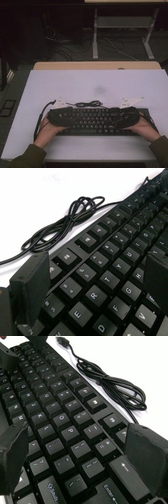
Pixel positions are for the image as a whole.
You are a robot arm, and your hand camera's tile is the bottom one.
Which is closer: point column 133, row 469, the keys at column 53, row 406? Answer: point column 133, row 469
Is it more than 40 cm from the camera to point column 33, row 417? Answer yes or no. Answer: no
